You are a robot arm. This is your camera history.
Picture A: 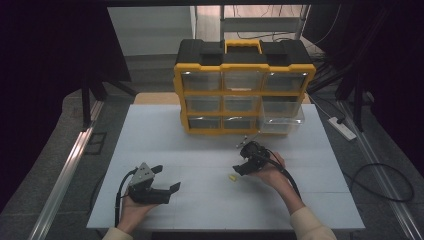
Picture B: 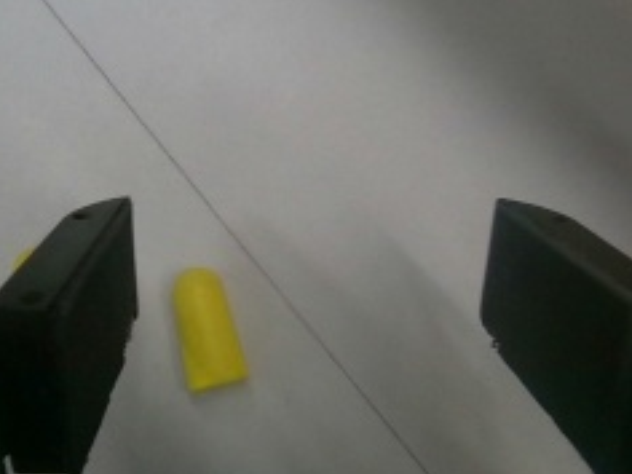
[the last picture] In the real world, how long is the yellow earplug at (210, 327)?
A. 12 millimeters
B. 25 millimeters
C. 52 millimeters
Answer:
B
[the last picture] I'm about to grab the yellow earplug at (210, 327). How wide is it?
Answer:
11 millimeters
